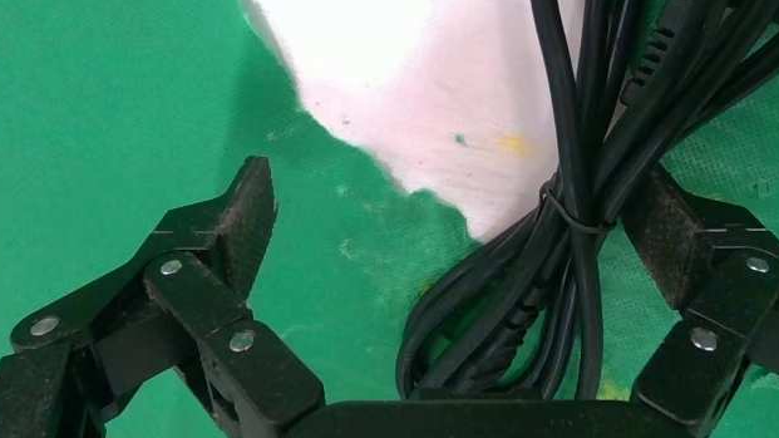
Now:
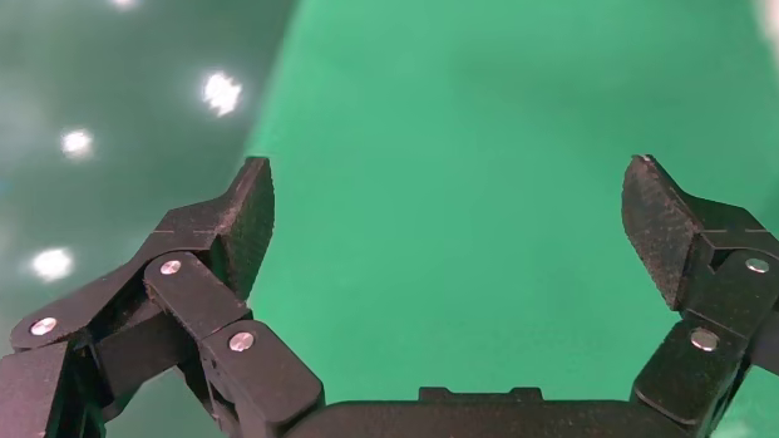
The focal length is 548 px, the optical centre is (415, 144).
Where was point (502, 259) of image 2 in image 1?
[60, 192]
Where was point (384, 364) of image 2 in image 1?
[0, 337]
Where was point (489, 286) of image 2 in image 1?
[61, 227]
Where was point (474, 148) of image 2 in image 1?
out of view
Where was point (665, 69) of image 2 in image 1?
out of view
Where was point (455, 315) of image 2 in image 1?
[42, 267]
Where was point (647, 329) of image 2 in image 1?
hidden
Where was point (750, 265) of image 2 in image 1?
on the gripper
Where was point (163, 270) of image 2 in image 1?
on the gripper
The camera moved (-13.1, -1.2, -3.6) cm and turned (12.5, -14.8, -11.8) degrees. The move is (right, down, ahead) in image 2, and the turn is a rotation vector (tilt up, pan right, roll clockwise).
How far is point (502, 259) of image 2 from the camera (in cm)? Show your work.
In image 1: (60, 192)
Lens distortion: small
With the camera's turn undone = (60, 192) rotated by (-12.5, 14.8, 11.8) degrees = (215, 248)
Shift in x = 215 - 502 = -287 px
Pixels from centre = 215 - 415 = -200 px
Depth = (focal length * move right - pixels from centre * move ahead) / shift = (548 * (-13.1) - (-200) * (-3.6)) / (-287) = (-7178.8 - 720) / (-287) = -7898.8 / (-287) = 27.5 cm
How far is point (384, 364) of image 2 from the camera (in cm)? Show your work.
In image 1: (0, 337)
Lens distortion: small
With the camera's turn undone = (0, 337) rotated by (-12.5, 14.8, 11.8) degrees = (128, 368)
Shift in x = 128 - 384 = -256 px
Pixels from centre = 128 - 415 = -287 px
Depth = (focal length * move right - pixels from centre * move ahead) / shift = (548 * (-13.1) - (-287) * (-3.6)) / (-256) = (-7178.8 - 1033.2) / (-256) = -8212 / (-256) = 32.1 cm
